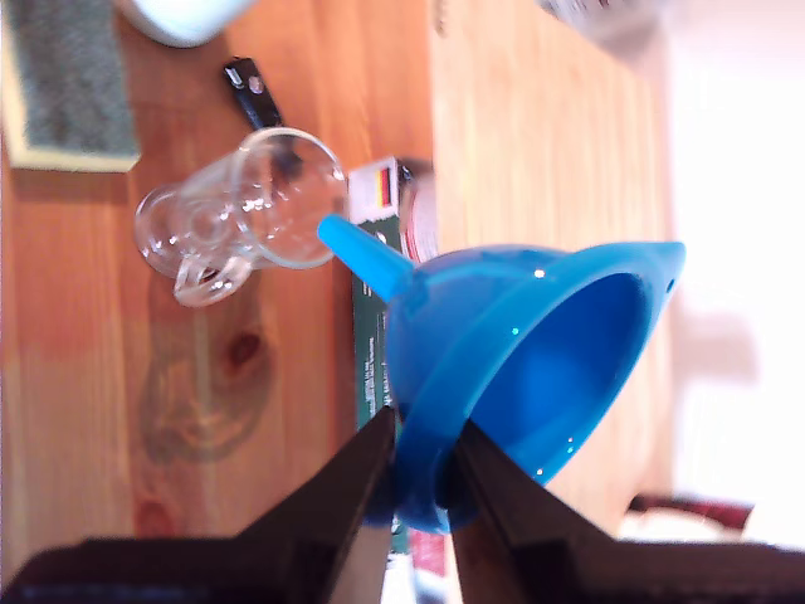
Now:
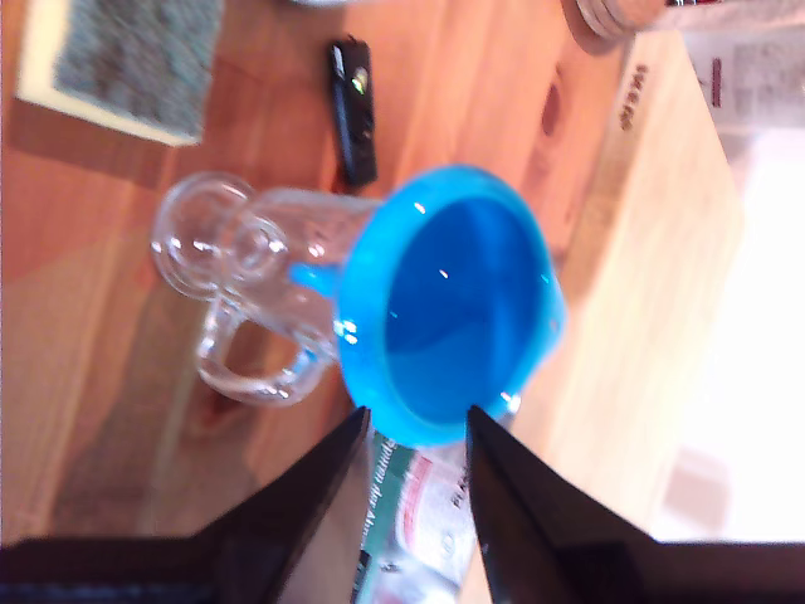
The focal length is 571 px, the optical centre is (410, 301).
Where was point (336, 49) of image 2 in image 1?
[229, 70]
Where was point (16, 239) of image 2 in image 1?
[42, 261]
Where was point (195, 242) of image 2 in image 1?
[169, 238]
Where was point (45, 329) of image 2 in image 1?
[82, 319]
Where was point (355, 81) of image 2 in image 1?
[251, 86]
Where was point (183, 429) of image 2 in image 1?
[211, 380]
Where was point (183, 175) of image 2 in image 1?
[143, 192]
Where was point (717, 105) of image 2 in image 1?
[607, 2]
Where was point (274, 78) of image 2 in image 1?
[188, 105]
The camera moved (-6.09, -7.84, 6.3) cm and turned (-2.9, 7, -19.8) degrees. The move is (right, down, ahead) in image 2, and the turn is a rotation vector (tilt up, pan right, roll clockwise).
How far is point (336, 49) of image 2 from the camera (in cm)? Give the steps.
Match in image 1: (229, 70)
Lens distortion: small
Corrected for the turn = (229, 70) rotated by (2.9, -7, 19.8) degrees = (247, -37)
Shift in x = 247 − 336 = -89 px
Pixels from centre = 247 − 410 = -163 px
Depth = (focal length × move right − pixels from centre × move ahead) ÷ shift = (571 × (-6.09) − (-163) × 6.3) ÷ (-89) = (-3477.39 − (-1026.9)) ÷ (-89) = -2450.49 ÷ (-89) = 27.5 cm
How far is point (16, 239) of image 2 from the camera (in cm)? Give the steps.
Match in image 1: (42, 261)
Lens distortion: small
Corrected for the turn = (42, 261) rotated by (2.9, -7, 19.8) degrees = (-24, 79)
Shift in y = 79 − 239 = -160 px
Pixels from centre = 79 − 301 = -222 px
Depth = (focal length × move down − pixels from centre × move ahead) ÷ shift = (571 × (-7.84) − (-222) × 6.3) ÷ (-160) = (-4476.64 − (-1398.6)) ÷ (-160) = -3078.04 ÷ (-160) = 19.2 cm
